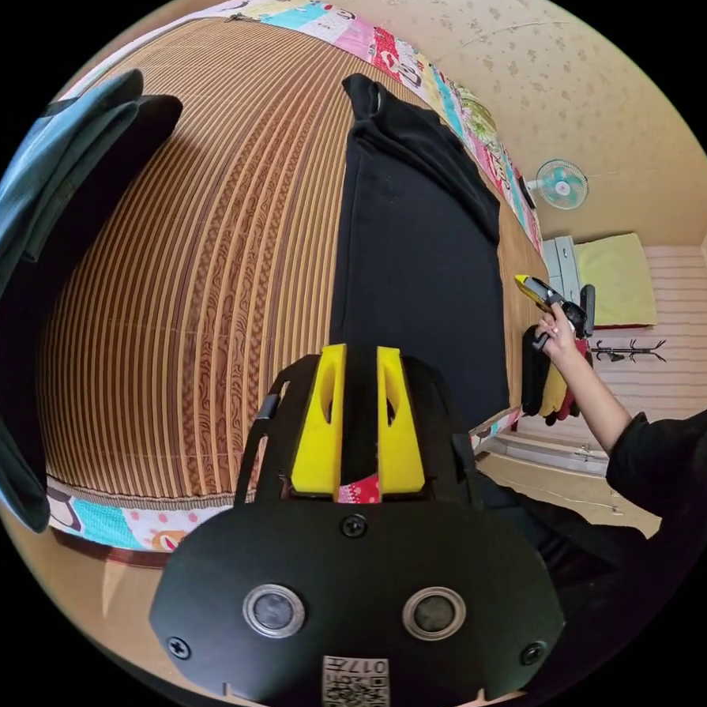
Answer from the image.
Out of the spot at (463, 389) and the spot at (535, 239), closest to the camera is the spot at (463, 389).
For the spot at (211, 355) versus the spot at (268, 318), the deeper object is the spot at (268, 318).
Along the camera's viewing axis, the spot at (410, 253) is 11 in out.
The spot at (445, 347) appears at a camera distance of 12 in.
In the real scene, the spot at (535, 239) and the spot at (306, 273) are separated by 60 in, point to point.
